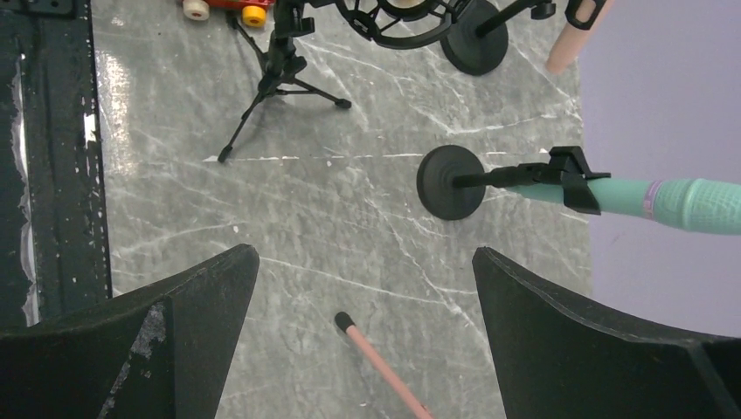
How far across, left or right, is the round-base desk stand @ (453, 179) from the jaws? Roughly is fine.
right 113 mm
Distance from the jaw tips to the round-base desk stand @ (453, 179) along the approach axis? Roughly is fine.
298 mm
